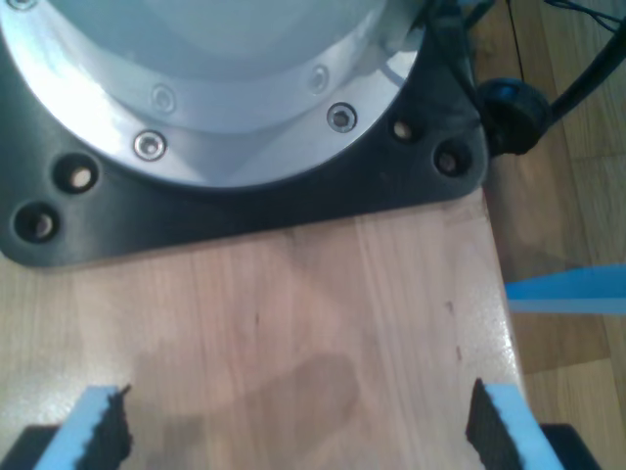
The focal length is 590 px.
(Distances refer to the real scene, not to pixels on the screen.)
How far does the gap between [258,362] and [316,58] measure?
0.335 feet

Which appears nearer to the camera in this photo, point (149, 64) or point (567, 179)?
point (149, 64)

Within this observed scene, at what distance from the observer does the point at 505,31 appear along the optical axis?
3.282ft

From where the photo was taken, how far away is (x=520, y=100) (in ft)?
0.598

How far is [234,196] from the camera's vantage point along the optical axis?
0.163 metres

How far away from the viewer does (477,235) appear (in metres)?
0.189

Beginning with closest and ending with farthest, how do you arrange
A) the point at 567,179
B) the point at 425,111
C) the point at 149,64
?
the point at 149,64, the point at 425,111, the point at 567,179

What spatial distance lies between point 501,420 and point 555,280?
0.758 m

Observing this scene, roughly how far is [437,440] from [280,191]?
89 mm

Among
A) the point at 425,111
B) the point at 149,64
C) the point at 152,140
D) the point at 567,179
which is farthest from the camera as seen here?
the point at 567,179

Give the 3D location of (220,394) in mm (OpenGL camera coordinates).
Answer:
(-27, -45, -175)

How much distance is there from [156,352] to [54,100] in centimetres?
7.4

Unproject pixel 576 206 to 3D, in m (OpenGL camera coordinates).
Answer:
(0.421, 0.053, -0.965)

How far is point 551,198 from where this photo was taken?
3.155 feet

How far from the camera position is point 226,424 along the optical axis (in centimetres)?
17.4

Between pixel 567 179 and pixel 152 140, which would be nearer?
pixel 152 140

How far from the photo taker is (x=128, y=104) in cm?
13.0

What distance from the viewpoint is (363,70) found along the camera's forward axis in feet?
0.433

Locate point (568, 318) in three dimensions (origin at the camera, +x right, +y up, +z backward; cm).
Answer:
(39.0, -12.1, -92.2)

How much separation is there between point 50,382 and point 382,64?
12.5 centimetres

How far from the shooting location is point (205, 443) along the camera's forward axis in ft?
0.568

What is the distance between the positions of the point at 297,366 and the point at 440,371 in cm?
4.4
